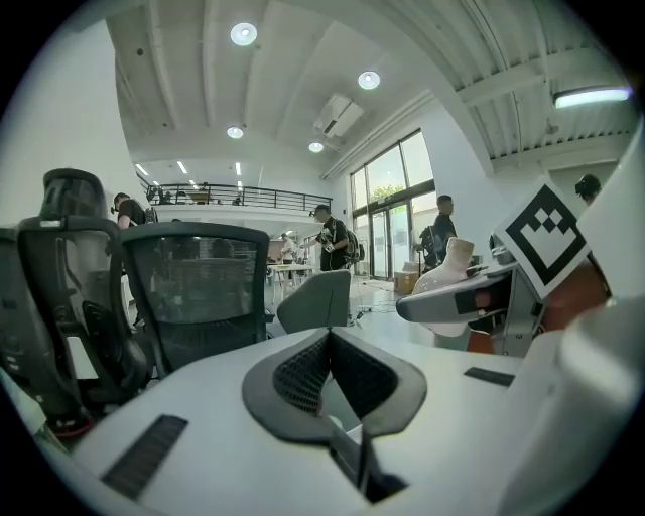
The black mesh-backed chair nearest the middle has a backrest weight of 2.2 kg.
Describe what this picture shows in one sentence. A wide-angle view from a robot or hand-held gripper over a white surface shows office chairs and several people in a bright, high-ceilinged room with an upper railing and tall windows.
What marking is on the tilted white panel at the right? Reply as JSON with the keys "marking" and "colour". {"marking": "a diamond-shaped outline with a stepped, checkered top edge", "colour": "black"}
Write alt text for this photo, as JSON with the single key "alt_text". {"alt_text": "Fisheye view past a dark gripper toward black mesh-backed chairs and people in a large white room with tall windows"}
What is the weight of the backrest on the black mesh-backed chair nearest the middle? 2.2 kg
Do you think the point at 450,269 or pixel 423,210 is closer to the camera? the point at 450,269
